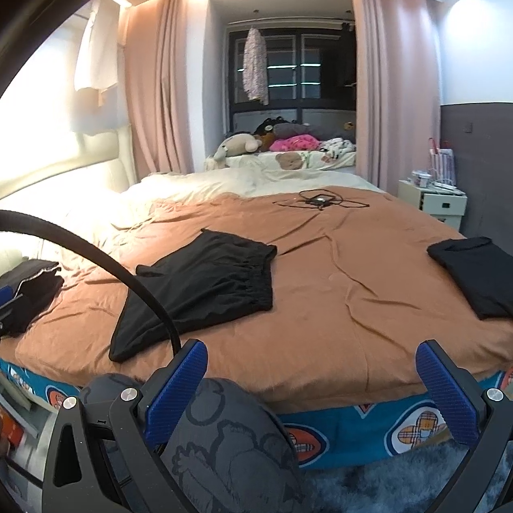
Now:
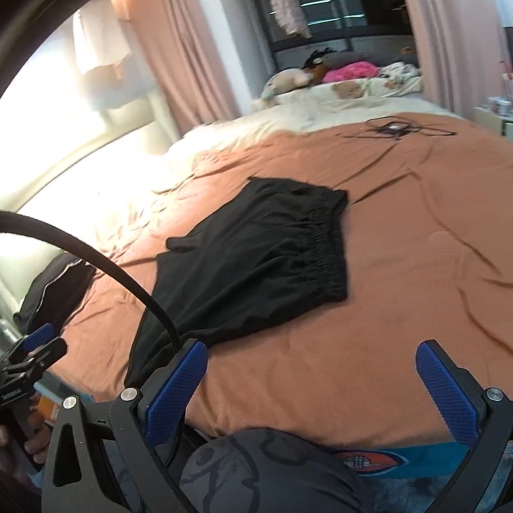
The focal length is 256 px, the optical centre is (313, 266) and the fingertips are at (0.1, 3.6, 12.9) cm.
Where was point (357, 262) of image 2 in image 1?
[279, 288]
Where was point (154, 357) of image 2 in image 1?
[136, 339]
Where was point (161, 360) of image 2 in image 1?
[145, 343]
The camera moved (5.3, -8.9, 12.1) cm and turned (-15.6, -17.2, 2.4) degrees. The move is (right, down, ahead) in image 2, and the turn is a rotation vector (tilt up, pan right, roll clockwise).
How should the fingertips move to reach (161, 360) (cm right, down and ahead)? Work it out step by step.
In image 1: (145, 343)
Lens distortion: noticeable, but triangulation still works here
With the camera's turn undone = (145, 343) rotated by (15.6, 17.2, -2.4) degrees = (245, 270)
Parallax in y = 270 - 360 = -90 px
Pixels from centre = 270 - 266 = 4 px
Depth = (focal length × move down - pixels from centre × move ahead) / parallax = (256 × (-8.9) - 4 × 12.1) / (-90) = (-2278.4 - 48.4) / (-90) = -2326.8 / (-90) = 25.9 cm
Right of the camera ≈ -18.7 cm
Down from the camera ≈ 11.6 cm
Offset = (right, down, depth) - fingertips = (-18.7, 11.6, 25.9) - (0.1, 3.6, 12.9) = (-18.8, 8.0, 13.0) cm
Would the fingertips close on that exact spot? no
